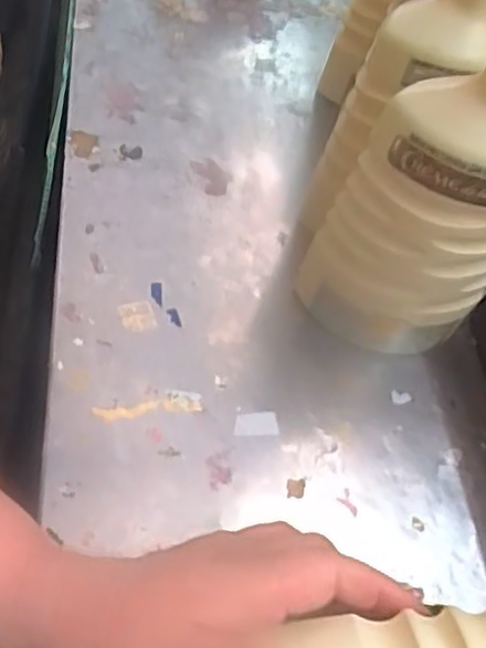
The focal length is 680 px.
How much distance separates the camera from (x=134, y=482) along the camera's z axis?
1.292 ft

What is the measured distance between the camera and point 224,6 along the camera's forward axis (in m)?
0.669

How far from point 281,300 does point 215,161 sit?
0.459 ft

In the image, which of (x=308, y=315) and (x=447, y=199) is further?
(x=308, y=315)

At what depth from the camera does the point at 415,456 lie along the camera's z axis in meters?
0.446

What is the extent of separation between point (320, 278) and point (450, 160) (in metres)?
0.127

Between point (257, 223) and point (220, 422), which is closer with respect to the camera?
point (220, 422)

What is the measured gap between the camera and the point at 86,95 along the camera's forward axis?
55.7cm

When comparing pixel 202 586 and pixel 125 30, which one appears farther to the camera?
pixel 125 30

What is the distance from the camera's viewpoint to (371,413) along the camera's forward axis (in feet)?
1.489

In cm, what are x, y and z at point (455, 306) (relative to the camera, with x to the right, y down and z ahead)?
(12.5, -1.4, 44.3)

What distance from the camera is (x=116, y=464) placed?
0.399m

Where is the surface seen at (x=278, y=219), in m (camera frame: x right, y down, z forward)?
(0.025, -0.082, 0.527)

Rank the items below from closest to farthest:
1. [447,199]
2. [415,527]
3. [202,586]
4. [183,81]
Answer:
1. [202,586]
2. [447,199]
3. [415,527]
4. [183,81]

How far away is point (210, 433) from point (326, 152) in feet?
0.696

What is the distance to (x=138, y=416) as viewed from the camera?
0.417 metres

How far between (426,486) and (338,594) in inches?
6.55

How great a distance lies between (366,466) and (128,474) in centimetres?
14.1

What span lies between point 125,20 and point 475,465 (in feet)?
1.592

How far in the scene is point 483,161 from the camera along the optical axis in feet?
1.152

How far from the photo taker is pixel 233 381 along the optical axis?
44.6 cm

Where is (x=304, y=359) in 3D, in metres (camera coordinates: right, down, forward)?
(0.037, 0.021, 0.467)

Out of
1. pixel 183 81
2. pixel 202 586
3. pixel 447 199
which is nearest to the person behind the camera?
pixel 202 586
